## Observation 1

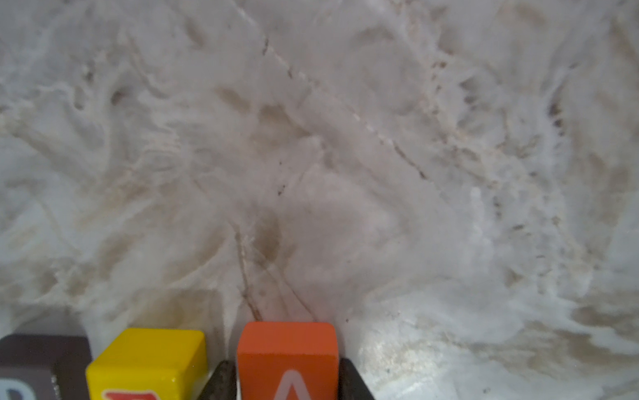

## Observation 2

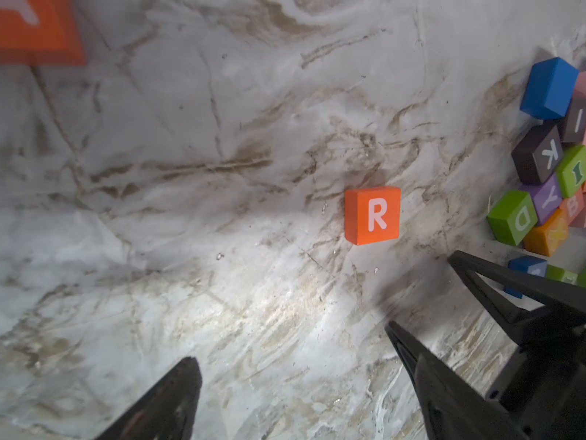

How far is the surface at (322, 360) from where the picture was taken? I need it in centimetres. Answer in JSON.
{"value_cm": 16.8}
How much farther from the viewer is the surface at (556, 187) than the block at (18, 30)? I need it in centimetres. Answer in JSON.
{"value_cm": 9.6}
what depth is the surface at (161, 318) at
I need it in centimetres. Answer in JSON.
{"value_cm": 13.1}
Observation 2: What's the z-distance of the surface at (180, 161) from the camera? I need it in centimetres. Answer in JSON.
{"value_cm": 11.9}
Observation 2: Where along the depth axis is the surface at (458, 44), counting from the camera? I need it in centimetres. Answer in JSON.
{"value_cm": 15.0}
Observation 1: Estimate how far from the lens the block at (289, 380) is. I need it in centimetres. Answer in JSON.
{"value_cm": 7.8}
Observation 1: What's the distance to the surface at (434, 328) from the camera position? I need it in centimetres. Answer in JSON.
{"value_cm": 9.3}
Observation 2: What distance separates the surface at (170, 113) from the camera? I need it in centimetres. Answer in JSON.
{"value_cm": 11.4}
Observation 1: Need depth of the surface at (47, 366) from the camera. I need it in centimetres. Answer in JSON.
{"value_cm": 7.4}
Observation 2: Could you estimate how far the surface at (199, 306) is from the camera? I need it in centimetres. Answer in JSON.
{"value_cm": 13.5}
